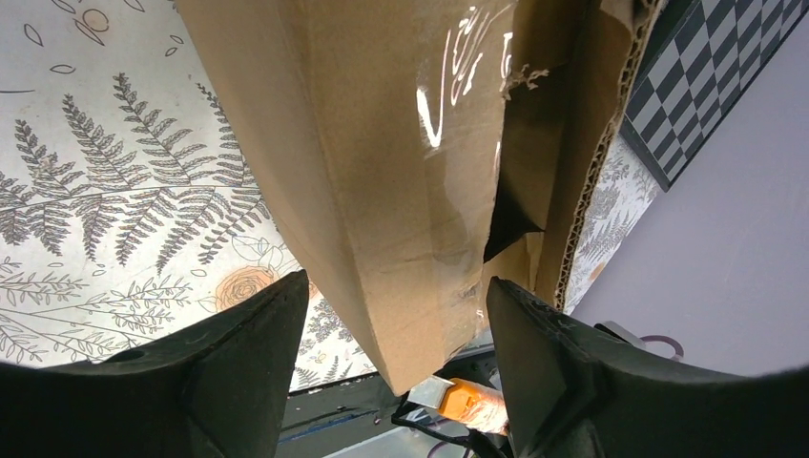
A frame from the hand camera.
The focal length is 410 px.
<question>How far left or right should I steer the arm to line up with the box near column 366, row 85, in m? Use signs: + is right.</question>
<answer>-0.006</answer>
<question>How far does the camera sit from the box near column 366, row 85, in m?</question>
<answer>0.083</answer>
